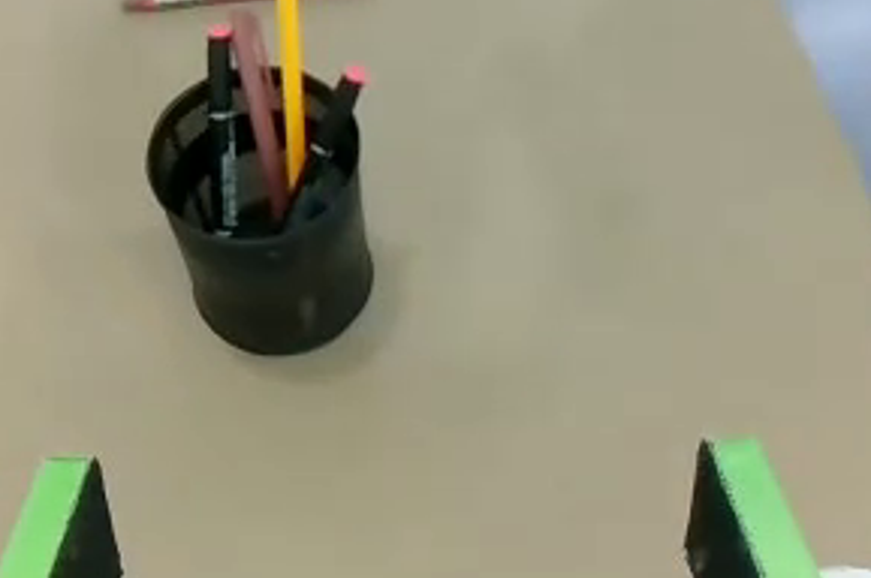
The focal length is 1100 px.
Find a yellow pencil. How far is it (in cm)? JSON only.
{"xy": [293, 94], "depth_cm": 42.5}
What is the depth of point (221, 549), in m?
0.422
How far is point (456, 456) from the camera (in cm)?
44.3
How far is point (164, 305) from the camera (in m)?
0.487
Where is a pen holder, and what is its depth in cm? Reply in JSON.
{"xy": [278, 290], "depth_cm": 42.3}
